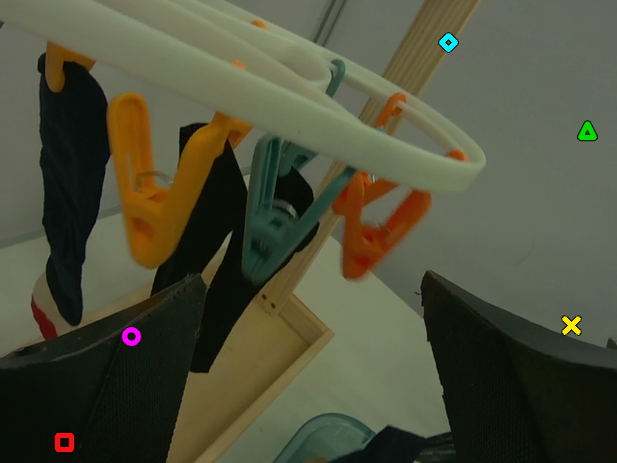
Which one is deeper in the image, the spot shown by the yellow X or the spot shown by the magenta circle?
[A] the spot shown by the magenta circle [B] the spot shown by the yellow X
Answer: [B]
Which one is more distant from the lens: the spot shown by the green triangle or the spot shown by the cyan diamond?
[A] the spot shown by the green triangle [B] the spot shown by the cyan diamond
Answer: [A]
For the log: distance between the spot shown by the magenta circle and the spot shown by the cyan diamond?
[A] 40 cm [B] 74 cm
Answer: [A]
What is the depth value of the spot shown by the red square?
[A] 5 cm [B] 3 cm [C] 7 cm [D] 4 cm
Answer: [C]
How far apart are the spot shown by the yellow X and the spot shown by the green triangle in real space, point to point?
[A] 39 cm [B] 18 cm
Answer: [A]
